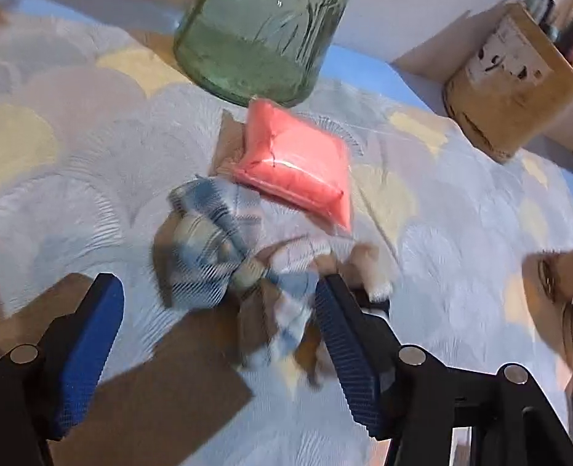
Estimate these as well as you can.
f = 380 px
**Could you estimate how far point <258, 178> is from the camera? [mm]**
156 millimeters

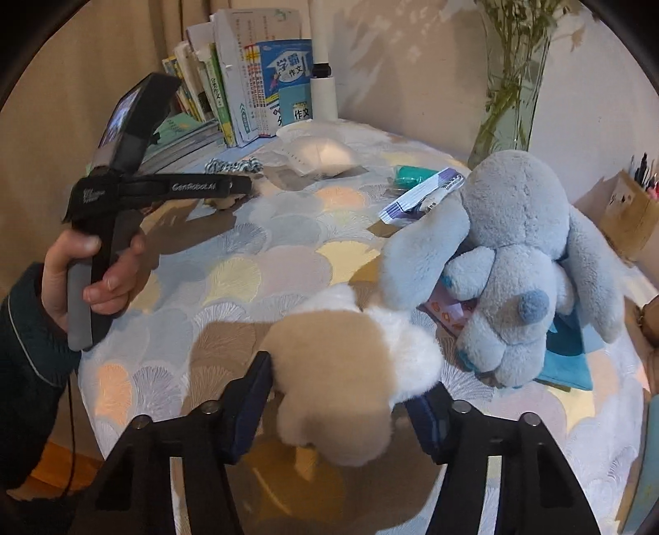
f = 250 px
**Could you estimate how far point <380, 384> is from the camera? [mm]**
91 millimeters

